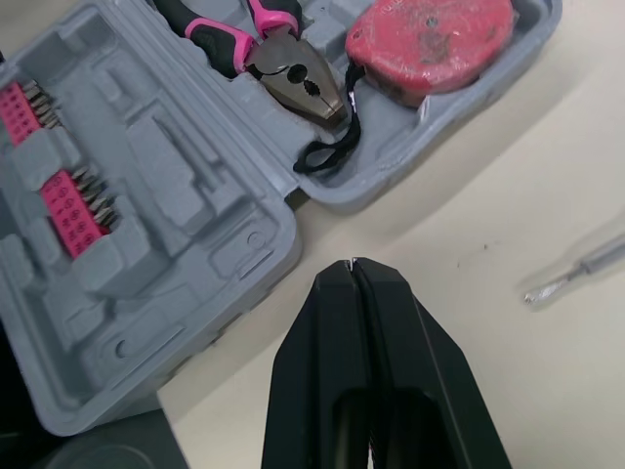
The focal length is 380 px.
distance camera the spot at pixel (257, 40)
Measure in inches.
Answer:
7.6
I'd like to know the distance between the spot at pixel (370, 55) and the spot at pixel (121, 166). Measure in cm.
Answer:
12.5
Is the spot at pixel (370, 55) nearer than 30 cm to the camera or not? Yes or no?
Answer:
Yes
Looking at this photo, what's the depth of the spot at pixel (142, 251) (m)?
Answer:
0.155
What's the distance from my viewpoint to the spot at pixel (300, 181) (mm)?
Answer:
146
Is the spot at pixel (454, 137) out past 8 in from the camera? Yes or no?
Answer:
No
